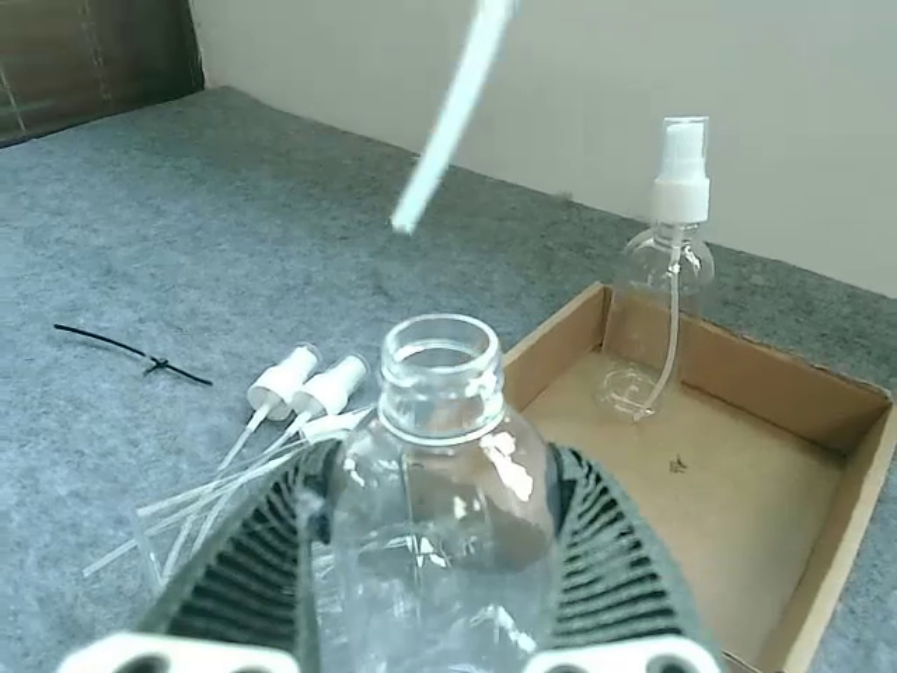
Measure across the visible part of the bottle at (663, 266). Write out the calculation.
True size ≈ 4.0 cm
Edges: (623, 254), (711, 282)
Apparent size = √((711 - 623)² + (282 - 254)²) = 92 px
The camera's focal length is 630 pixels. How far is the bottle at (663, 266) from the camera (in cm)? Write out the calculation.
Distance = focal length × true size / apparent size = 630 × 4.0 / 92 = 27.4 cm
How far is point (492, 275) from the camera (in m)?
0.422
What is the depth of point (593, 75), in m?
0.454
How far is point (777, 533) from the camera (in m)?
0.268
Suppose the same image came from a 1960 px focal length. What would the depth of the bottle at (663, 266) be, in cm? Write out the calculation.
Distance = focal length × true size / apparent size = 1960 × 4.0 / 92 = 85.2 cm
